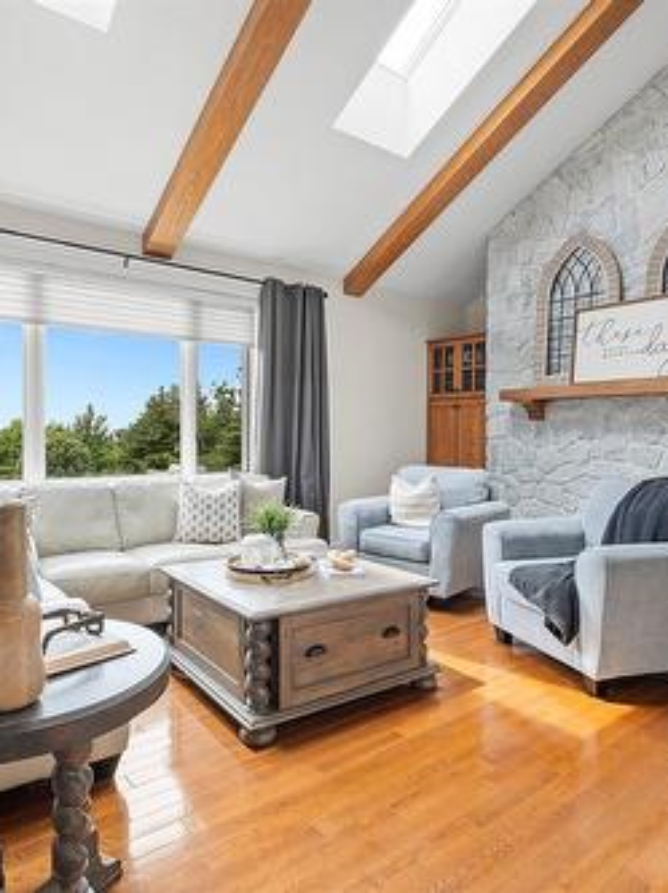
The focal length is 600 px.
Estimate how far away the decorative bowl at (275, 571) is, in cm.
253.3
